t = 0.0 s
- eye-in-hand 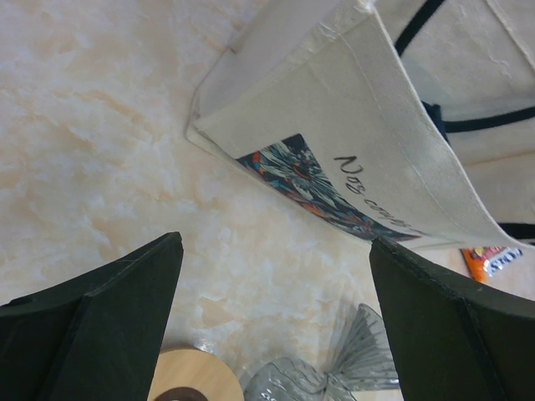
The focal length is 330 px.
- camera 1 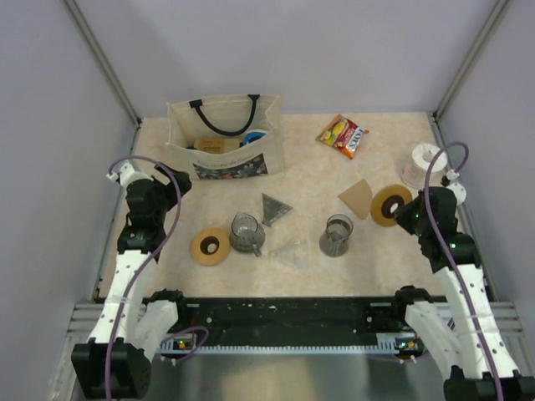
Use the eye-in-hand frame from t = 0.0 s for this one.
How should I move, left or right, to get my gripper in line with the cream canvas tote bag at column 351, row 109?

right

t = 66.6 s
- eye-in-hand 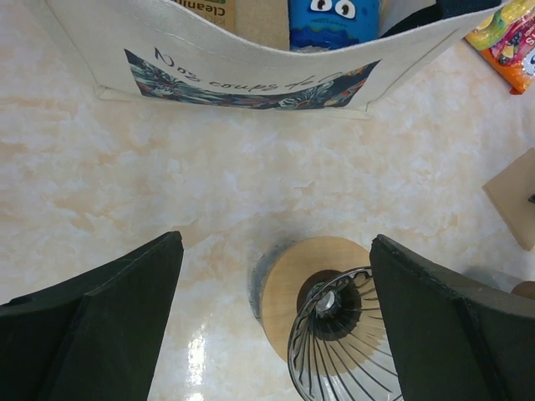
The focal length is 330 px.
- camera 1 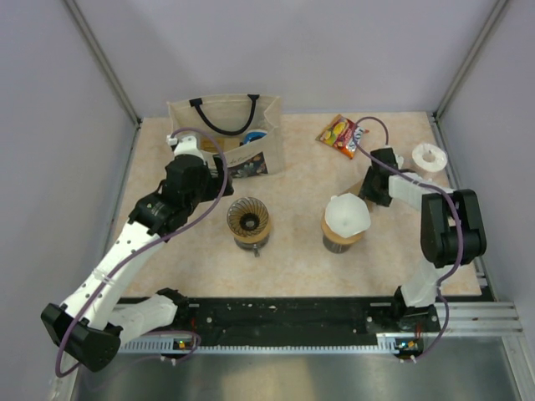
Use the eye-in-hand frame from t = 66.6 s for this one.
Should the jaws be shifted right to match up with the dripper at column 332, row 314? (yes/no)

yes

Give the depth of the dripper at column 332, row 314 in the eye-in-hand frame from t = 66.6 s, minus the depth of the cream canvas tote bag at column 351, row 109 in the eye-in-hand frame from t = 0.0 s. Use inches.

4

